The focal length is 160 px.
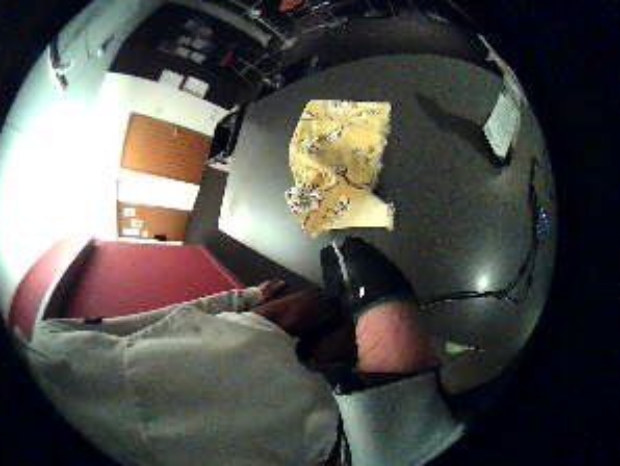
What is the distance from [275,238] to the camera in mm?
471

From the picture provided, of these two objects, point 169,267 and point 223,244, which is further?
point 223,244

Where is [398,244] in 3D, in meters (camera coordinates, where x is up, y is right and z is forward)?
(-0.023, 0.169, 0.293)

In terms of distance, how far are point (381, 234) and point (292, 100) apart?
22.19 inches

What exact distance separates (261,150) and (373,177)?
0.45 m

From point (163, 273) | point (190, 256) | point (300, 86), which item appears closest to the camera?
point (300, 86)

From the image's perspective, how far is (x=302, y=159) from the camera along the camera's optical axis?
0.33 meters

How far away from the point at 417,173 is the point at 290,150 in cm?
29.6

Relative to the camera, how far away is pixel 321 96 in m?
0.42

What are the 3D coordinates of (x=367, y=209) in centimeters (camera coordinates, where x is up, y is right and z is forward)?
(4.7, 11.7, 32.1)

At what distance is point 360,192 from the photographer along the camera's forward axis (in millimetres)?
304

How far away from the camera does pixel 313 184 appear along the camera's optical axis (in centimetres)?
30.6

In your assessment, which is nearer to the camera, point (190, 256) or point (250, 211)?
point (250, 211)

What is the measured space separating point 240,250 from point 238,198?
164.9 cm

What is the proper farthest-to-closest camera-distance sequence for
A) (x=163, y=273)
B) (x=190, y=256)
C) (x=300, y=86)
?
1. (x=190, y=256)
2. (x=163, y=273)
3. (x=300, y=86)

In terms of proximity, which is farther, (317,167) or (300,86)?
(300,86)

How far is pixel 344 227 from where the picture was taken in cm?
35.5

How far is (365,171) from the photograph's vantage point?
1.014 feet

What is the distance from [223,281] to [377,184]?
216.9 cm

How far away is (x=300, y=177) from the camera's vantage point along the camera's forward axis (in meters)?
0.39

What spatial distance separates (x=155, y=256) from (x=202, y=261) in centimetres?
76.9

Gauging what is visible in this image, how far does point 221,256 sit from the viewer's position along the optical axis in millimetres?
2362

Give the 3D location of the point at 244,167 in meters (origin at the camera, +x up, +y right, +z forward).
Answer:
(0.282, -0.273, 0.615)
